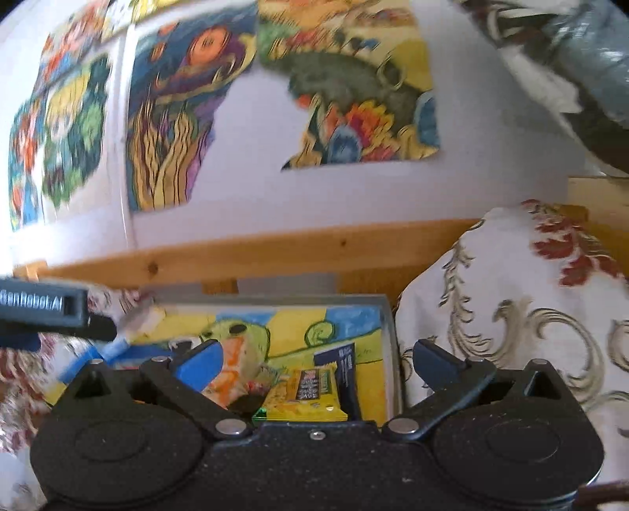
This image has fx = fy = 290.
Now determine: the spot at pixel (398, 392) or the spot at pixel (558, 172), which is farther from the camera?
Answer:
the spot at pixel (558, 172)
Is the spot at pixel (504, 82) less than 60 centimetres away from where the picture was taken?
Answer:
yes
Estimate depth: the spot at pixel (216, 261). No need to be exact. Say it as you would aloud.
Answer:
thirty-nine centimetres
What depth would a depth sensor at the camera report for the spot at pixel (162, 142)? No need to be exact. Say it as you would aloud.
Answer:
forty-two centimetres
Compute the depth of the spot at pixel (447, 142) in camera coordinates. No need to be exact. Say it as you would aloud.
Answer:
thirty-nine centimetres
